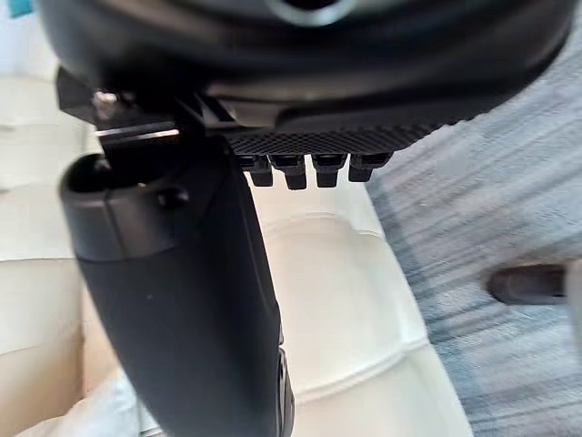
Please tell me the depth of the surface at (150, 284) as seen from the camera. 0.050 meters
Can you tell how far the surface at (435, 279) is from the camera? 0.652 meters
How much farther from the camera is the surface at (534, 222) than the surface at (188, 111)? 0.493 meters
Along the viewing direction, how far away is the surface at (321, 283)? 0.401 meters
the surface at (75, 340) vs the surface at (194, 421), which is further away the surface at (75, 340)
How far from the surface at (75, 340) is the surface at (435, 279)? 0.832 meters
